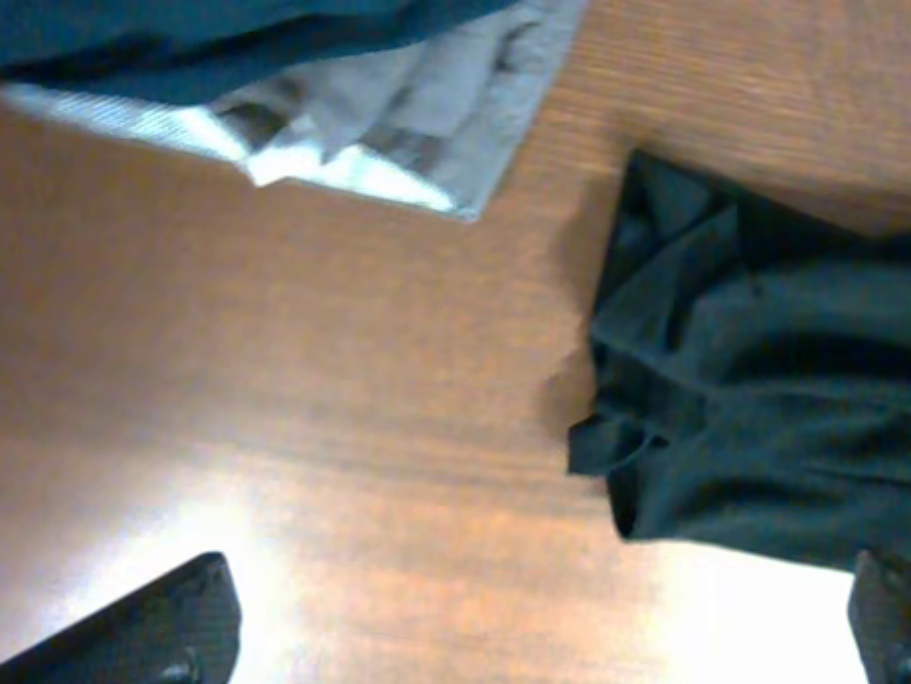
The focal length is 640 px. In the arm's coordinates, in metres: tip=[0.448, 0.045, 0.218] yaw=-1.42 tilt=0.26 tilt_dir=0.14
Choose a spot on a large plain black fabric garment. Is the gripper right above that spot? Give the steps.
Large plain black fabric garment: at (900, 394)
Going straight down, the gripper lands at: (546, 333)
Error right in the image ~ 0.168 m
Error up in the image ~ -0.025 m
Image right, in the arm's axes = (cos(yaw), sin(yaw)) = (cos(-1.42), sin(-1.42)) = (0.150, -0.989)
Image up, in the arm's axes = (-sin(yaw), cos(yaw)) = (0.989, 0.150)
Move = error right * image right + error up * image up = 0.168 * (0.150, -0.989) + (-0.025) * (0.989, 0.150) = (0.000, -0.170) m
Goal = tip + move = (0.448, 0.045) + (0.000, -0.170) = (0.448, -0.125) m
Distance to move = sqrt(0.000**2 + (-0.170)**2) = 0.170 m
Lined up (within 0.02 m)? 0.170 >= 0.02, so no
